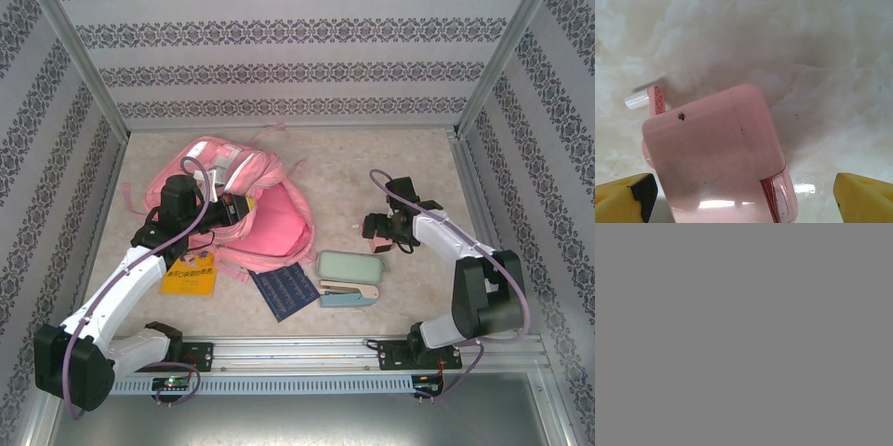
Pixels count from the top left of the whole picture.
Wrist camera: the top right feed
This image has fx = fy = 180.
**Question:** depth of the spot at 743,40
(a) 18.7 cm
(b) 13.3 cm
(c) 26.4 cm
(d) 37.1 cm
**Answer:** (b)

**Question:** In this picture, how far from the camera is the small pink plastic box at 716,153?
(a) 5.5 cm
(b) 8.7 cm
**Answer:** (b)

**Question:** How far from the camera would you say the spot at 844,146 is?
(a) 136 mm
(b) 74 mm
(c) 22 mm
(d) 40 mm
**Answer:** (a)

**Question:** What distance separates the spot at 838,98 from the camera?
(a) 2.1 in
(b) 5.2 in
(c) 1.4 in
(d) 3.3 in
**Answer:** (b)

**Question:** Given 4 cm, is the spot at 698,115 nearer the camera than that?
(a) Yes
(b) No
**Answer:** (b)

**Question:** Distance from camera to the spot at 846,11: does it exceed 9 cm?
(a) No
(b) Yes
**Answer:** (b)

